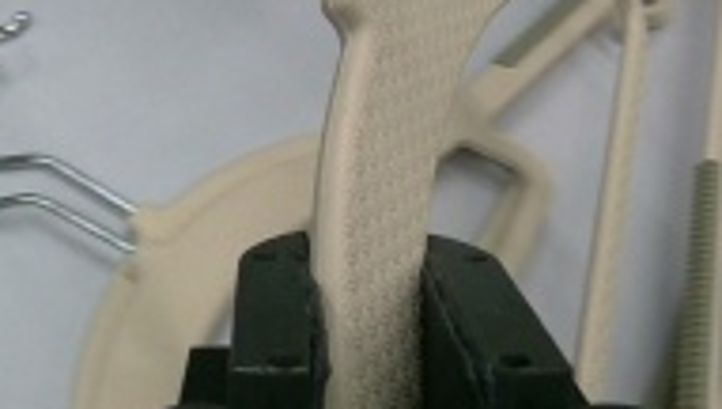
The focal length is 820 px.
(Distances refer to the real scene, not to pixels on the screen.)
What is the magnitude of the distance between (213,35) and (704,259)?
14.0 centimetres

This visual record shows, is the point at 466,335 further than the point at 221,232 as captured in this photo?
No

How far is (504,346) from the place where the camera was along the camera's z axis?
0.078 m

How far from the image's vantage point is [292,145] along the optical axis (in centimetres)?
20.8

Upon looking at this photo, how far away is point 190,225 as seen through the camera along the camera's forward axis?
189mm

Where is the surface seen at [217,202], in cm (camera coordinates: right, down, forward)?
(-3.4, 0.0, 19.4)

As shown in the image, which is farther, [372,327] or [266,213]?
[266,213]

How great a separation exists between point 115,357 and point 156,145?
0.059 m

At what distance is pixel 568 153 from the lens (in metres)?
0.225

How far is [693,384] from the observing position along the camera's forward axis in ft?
0.615

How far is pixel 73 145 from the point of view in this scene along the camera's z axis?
198 millimetres

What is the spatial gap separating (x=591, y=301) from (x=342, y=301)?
0.410 ft

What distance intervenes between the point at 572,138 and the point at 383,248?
0.489 feet

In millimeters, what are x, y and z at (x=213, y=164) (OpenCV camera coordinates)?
(-37, -10, 202)

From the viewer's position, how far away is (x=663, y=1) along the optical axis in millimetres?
263

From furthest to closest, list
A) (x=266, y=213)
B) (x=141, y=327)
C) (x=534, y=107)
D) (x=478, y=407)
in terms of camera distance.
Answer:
(x=534, y=107) → (x=266, y=213) → (x=141, y=327) → (x=478, y=407)

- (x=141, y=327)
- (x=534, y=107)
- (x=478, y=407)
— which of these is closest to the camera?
(x=478, y=407)

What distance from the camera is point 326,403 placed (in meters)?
0.083

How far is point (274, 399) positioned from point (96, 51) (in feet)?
0.554

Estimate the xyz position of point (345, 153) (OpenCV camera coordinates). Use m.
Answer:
(-0.002, -0.005, 0.089)

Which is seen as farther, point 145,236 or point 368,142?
point 145,236

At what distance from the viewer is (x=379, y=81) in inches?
3.67

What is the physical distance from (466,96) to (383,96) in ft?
0.448
